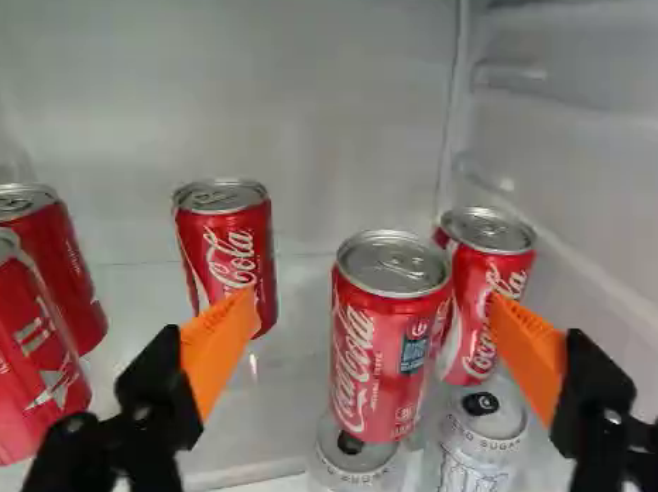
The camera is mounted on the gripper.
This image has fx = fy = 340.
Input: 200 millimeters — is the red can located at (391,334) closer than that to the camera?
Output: Yes.
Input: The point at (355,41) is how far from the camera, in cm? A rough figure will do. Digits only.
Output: 29
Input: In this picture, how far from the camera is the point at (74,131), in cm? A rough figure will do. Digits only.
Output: 30
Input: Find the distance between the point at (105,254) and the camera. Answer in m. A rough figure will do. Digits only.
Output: 0.35
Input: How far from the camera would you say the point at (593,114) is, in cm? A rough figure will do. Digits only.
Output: 17
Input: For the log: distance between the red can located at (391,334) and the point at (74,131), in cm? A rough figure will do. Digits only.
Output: 31
